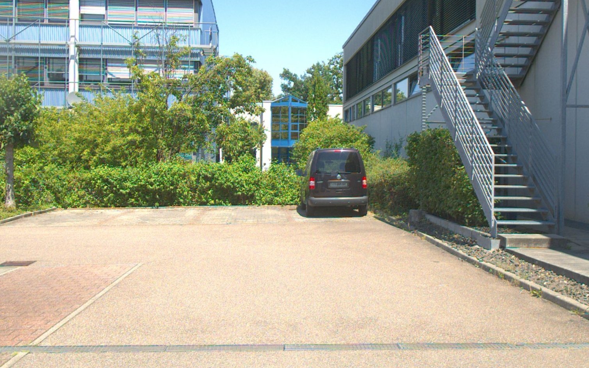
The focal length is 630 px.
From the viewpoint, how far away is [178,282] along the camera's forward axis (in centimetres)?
859

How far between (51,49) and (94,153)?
1213 centimetres

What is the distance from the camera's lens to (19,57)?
105ft

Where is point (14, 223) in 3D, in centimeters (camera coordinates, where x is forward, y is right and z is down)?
(1685, -738, 100)

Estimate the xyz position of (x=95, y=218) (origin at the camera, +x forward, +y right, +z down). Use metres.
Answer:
(18.11, -5.65, 0.93)

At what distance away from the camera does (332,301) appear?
720 centimetres

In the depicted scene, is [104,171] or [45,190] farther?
[45,190]

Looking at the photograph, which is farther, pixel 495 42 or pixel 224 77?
pixel 224 77

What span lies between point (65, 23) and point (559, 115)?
26602 millimetres

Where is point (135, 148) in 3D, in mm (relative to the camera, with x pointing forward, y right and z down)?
(22140, -5558, -1181)

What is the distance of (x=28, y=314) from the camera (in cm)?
680

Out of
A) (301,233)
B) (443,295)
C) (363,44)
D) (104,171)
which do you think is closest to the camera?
(443,295)

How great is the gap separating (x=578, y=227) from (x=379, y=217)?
600 centimetres

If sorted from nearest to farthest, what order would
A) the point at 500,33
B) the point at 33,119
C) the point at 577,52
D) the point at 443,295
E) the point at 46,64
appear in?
the point at 443,295, the point at 577,52, the point at 500,33, the point at 33,119, the point at 46,64

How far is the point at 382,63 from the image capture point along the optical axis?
32.7m

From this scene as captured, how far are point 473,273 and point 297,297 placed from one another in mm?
2915

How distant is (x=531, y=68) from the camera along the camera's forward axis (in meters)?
14.3

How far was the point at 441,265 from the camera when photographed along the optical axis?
9711 millimetres

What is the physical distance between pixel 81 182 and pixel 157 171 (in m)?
2.60

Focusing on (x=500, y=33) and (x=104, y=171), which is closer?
(x=500, y=33)

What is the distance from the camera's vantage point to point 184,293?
25.5ft

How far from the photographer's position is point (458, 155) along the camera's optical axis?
1251 centimetres

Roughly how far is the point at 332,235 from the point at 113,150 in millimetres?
10903
